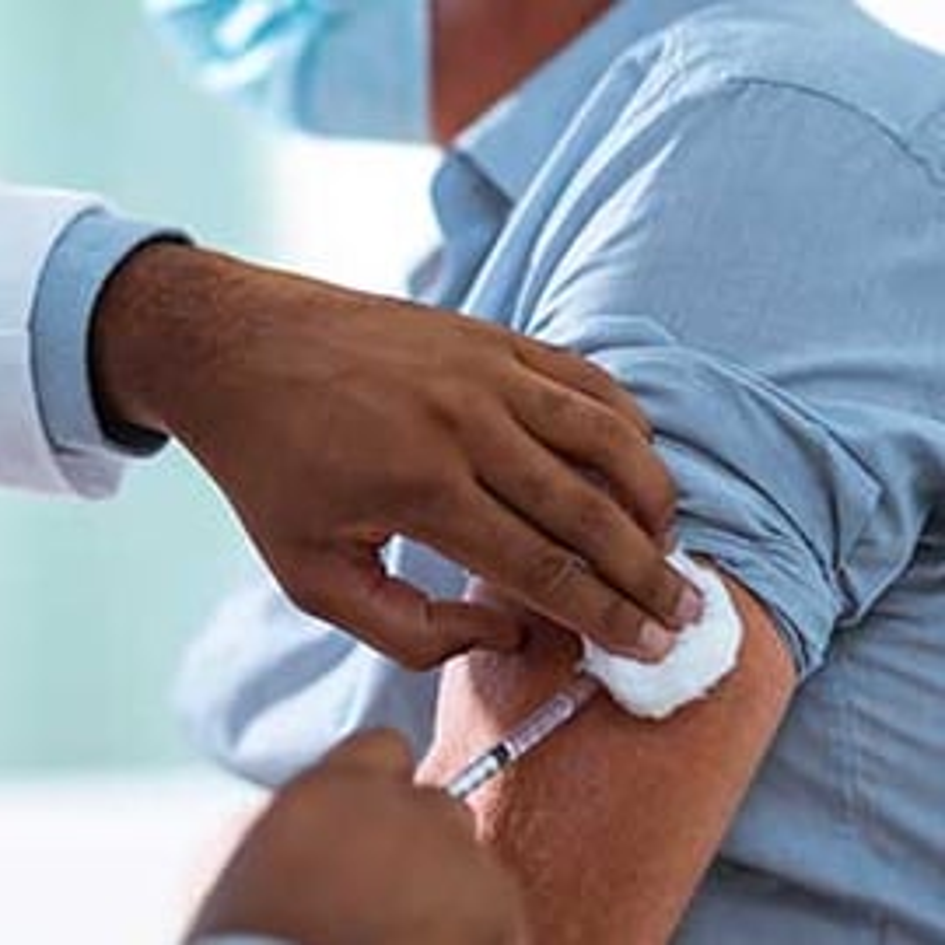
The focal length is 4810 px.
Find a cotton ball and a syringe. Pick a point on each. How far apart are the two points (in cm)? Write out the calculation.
Cotton ball: at (680, 663), depth: about 131.5 cm
Syringe: at (523, 736), depth: about 134.6 cm
Difference in the image plane: about 4.6 cm
Depth difference = 134.6 - 131.5 = 3.1 cm
Total distance = sqrt(difference in the image plane^2 + depth difference^2) = sqrt(4.6^2 + 3.1^2) = 5.5 cm
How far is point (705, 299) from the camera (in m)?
1.376
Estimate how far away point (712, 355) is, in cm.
136.9
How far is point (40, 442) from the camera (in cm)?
148.6
